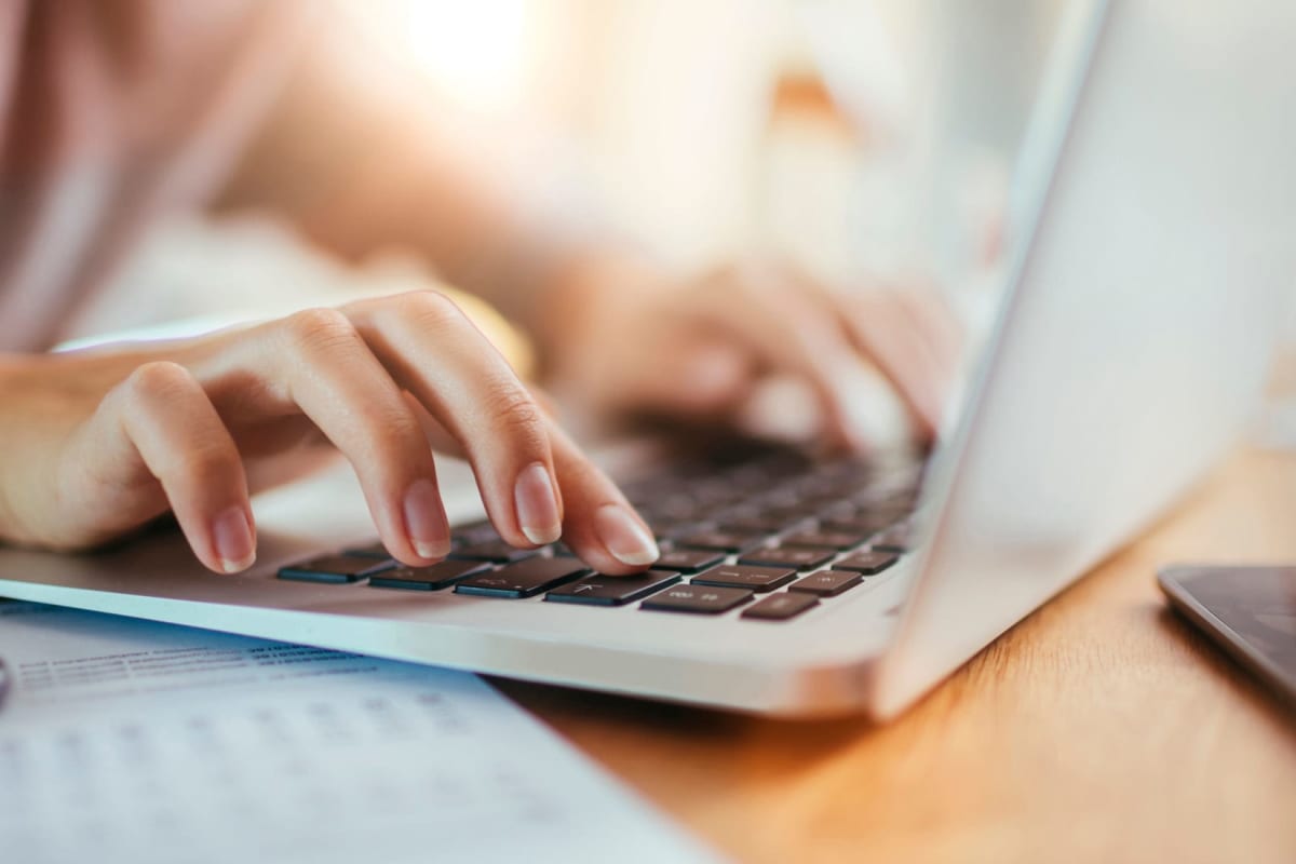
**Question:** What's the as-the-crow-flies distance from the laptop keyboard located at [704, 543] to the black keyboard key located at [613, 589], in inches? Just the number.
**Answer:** 1.7

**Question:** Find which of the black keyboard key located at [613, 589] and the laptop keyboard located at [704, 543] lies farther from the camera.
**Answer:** laptop keyboard

